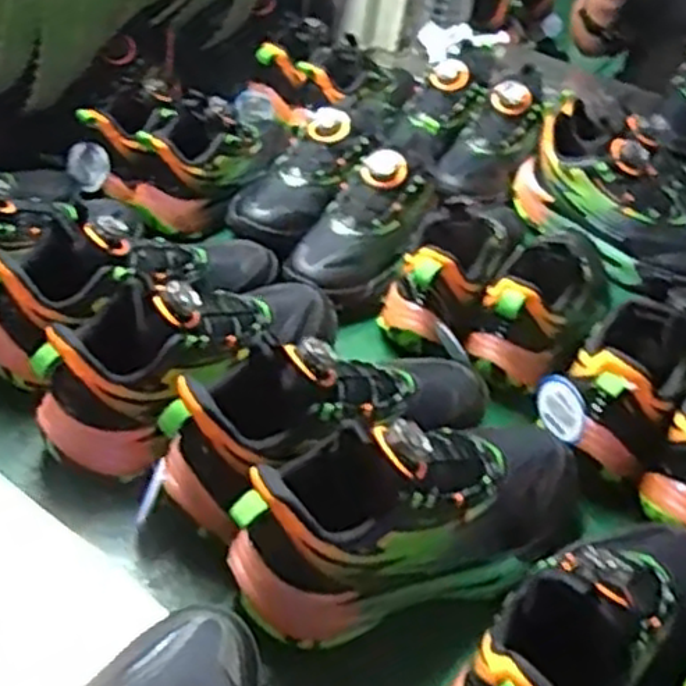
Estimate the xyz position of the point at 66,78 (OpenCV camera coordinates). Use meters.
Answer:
(-0.280, -0.268, 0.838)

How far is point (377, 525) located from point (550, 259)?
0.303 metres

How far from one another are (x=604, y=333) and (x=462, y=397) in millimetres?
128

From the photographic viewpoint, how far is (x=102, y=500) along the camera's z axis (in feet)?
2.050

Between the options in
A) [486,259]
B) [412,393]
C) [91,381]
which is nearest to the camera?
[91,381]

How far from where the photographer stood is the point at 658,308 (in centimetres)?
66.6

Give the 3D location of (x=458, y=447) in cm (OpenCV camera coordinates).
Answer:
(7.6, 6.7, 59.7)

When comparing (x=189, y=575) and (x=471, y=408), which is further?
(x=471, y=408)

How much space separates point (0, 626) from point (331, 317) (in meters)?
0.448

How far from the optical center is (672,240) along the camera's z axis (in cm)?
88.5

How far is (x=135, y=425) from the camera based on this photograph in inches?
24.25

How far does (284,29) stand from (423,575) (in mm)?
702

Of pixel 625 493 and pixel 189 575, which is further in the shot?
pixel 625 493

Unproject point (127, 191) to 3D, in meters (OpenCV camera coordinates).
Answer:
(-0.212, -0.151, 0.832)

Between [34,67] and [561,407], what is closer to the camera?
[561,407]

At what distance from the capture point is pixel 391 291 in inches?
30.86

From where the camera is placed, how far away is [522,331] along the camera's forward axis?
0.749 meters

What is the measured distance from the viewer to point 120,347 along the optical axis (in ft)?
1.957

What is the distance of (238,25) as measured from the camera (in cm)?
100.0

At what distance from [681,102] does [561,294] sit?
18.22 inches

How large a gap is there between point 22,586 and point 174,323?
0.427 m

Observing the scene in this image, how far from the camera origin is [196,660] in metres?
0.462

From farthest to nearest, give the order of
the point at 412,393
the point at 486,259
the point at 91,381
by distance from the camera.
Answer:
1. the point at 486,259
2. the point at 412,393
3. the point at 91,381
